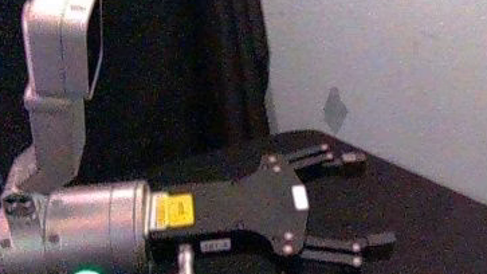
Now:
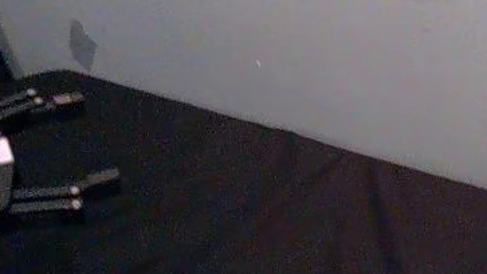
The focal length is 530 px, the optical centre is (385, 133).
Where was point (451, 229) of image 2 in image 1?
out of view
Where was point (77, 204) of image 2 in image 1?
[357, 262]
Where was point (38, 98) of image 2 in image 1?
[328, 153]
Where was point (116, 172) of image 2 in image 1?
[392, 237]
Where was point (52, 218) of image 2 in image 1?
[334, 271]
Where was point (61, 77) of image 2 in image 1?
[312, 136]
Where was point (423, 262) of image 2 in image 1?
out of view
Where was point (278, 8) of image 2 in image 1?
out of view
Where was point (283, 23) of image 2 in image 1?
out of view
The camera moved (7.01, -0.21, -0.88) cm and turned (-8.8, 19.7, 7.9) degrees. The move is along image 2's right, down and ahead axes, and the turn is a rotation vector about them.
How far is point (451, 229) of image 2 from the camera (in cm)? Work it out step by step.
In image 1: out of view, so can't triangulate
Depth by eye ≈ 44.6 cm
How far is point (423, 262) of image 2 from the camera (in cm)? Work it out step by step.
In image 1: out of view, so can't triangulate
Depth by eye ≈ 41.3 cm
